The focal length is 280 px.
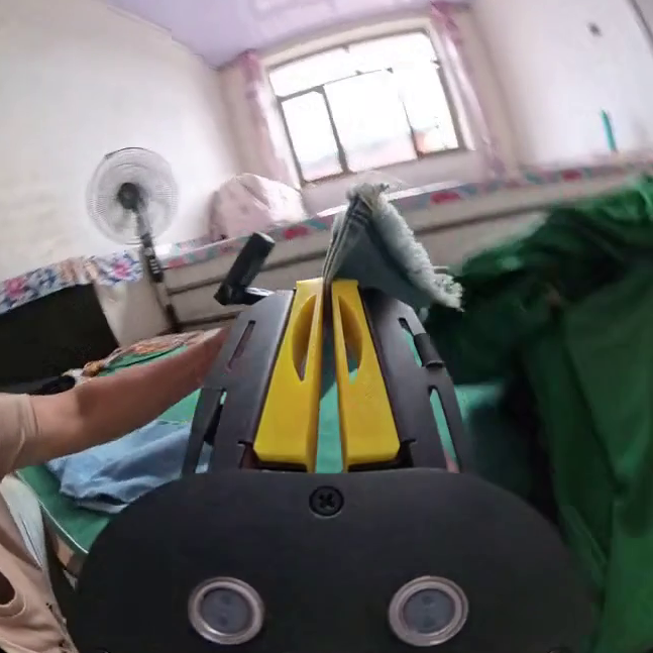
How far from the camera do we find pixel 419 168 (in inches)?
122.59

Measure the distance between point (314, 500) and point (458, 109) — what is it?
13.748 ft

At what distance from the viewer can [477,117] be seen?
2.542 meters

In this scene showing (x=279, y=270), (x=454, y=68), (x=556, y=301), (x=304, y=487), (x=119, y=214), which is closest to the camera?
(x=304, y=487)

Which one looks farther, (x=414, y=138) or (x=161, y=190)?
(x=414, y=138)

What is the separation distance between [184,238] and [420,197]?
2.019 metres

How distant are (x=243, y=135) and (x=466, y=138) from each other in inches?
116.25

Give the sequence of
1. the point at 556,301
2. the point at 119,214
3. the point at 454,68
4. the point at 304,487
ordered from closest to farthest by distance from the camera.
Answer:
1. the point at 304,487
2. the point at 556,301
3. the point at 119,214
4. the point at 454,68

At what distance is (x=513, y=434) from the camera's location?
0.369 metres

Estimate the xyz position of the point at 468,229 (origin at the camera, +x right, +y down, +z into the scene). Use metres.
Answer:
(0.795, -0.525, 1.400)

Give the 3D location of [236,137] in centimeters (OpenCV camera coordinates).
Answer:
(-123.2, -245.6, 313.9)

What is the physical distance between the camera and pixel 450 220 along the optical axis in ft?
4.593

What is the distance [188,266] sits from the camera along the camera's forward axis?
1766 millimetres

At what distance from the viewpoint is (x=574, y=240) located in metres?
0.271

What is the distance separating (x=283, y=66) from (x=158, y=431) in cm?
439.1

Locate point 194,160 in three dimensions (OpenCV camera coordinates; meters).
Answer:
(-1.395, -1.657, 2.437)

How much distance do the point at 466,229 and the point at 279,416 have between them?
64.81 inches

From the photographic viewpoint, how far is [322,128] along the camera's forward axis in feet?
10.468

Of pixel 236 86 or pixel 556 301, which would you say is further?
pixel 236 86

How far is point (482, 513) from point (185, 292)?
2.092 m

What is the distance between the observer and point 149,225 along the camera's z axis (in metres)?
1.311

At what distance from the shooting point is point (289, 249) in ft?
5.311
